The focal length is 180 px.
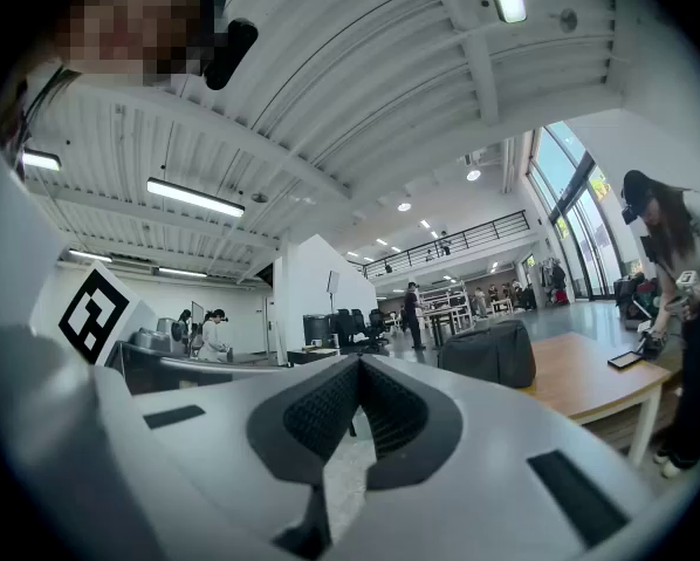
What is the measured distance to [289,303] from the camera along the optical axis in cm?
316.7

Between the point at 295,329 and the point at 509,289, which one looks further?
the point at 509,289

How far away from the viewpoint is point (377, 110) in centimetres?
126.3

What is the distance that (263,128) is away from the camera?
52.45 inches

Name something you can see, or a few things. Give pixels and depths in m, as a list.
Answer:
- bag [487,354]: 0.647 m

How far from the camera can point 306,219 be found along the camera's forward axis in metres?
2.947

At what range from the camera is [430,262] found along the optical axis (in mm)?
6540

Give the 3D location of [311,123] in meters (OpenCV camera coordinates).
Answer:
(-0.397, -1.531, 1.363)

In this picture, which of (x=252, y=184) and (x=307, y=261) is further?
(x=307, y=261)

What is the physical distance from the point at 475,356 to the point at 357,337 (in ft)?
10.558

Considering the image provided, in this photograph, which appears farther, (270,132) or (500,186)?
(500,186)

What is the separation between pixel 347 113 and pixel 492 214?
712.3 cm

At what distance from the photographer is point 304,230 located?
3008 mm

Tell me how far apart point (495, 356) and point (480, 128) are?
2152 mm

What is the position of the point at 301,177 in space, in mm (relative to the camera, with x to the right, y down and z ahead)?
(-586, -1208, 1869)

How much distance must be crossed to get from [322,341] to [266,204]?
2264mm

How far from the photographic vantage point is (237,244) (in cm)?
358.9

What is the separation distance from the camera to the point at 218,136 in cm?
112.7
